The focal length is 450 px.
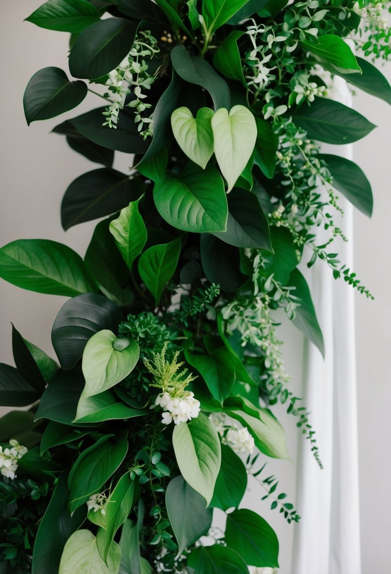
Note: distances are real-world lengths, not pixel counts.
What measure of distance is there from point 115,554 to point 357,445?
2.11ft

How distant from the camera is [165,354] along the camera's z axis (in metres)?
0.79

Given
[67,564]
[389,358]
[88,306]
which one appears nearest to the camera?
[67,564]

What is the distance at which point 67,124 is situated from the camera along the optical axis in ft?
3.21

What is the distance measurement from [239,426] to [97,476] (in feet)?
1.67

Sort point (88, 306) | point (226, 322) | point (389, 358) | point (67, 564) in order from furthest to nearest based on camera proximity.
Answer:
point (389, 358) → point (226, 322) → point (88, 306) → point (67, 564)

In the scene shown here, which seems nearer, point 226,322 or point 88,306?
point 88,306

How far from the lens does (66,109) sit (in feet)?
2.56

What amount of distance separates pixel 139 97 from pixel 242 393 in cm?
59

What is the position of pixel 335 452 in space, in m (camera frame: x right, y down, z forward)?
(0.31, 0.37, 1.00)

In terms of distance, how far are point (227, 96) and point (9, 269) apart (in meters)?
0.49

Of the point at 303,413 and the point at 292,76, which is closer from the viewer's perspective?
the point at 292,76

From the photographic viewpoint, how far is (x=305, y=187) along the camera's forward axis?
3.01ft

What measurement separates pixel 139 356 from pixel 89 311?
0.39ft

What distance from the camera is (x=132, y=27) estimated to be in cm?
80

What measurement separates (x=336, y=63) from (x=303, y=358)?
60 centimetres

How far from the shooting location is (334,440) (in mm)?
1011

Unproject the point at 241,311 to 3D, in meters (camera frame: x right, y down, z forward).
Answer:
(0.09, 0.05, 0.90)

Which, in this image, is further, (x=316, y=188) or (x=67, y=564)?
(x=316, y=188)

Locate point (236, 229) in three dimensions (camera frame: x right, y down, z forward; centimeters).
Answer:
(7, -10, 76)

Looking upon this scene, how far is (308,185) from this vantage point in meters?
0.91

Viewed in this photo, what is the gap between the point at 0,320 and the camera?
4.33ft

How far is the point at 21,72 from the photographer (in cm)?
132
